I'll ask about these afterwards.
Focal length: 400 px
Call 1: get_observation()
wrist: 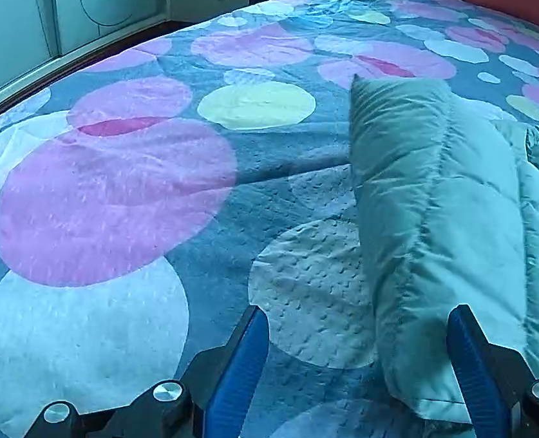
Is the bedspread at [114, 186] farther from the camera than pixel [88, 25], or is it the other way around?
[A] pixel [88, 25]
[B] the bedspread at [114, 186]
[A]

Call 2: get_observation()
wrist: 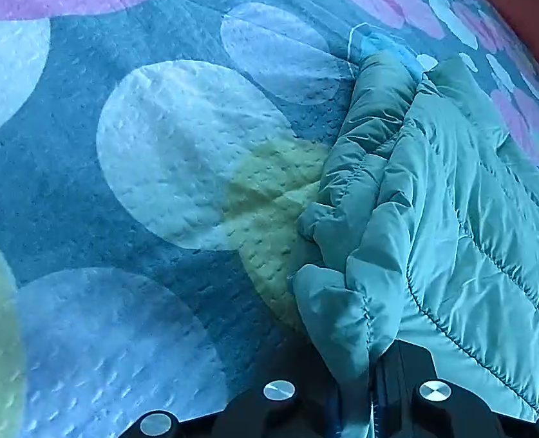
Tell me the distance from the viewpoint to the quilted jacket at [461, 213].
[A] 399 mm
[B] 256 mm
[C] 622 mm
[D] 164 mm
[D]

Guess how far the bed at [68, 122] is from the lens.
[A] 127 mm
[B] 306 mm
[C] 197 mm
[A]

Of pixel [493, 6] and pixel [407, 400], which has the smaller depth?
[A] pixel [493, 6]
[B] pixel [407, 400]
[B]

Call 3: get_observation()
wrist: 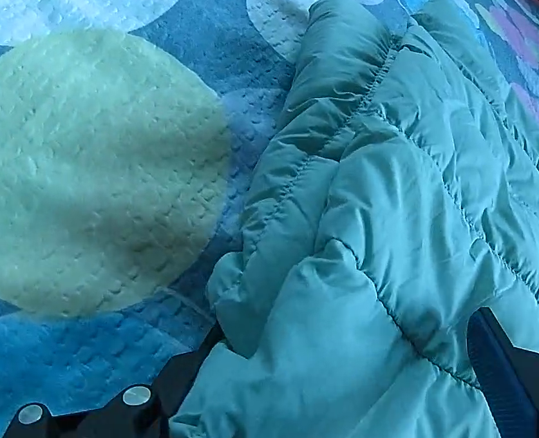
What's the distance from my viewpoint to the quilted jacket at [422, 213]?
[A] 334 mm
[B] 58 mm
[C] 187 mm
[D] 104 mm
[D]

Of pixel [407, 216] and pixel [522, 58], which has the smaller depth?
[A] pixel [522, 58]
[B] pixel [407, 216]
[B]

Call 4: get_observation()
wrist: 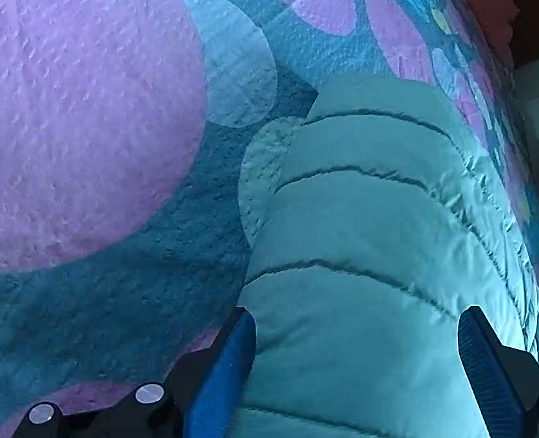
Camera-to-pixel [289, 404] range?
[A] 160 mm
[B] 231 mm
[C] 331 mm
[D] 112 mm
[D]

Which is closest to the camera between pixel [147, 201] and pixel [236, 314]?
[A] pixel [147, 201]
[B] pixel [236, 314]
[B]

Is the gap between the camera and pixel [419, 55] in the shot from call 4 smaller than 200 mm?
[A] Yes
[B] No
[B]

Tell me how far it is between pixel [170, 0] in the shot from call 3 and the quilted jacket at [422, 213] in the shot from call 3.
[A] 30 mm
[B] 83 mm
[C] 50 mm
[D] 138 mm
[D]

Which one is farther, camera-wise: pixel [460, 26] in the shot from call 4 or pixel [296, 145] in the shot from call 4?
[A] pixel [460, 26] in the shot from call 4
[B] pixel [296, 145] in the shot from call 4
[A]

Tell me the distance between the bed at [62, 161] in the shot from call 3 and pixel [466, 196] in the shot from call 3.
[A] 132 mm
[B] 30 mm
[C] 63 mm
[A]

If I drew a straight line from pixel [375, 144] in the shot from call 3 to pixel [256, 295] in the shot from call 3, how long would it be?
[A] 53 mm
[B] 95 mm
[A]

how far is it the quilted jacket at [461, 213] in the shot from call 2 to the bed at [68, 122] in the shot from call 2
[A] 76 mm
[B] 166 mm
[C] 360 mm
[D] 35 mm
[B]

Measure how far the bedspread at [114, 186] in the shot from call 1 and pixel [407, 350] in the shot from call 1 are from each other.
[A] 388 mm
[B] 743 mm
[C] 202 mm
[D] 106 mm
[C]

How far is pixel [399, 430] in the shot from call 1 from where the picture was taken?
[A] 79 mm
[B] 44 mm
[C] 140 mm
[C]

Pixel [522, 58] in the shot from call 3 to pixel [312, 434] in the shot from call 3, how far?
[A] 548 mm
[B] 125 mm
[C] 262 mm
[A]

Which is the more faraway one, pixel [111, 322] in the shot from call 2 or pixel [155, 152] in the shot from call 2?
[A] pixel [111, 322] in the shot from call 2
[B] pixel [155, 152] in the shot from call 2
[B]

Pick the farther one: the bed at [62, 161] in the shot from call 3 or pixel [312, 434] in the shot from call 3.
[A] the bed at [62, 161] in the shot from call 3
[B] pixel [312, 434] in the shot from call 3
[A]

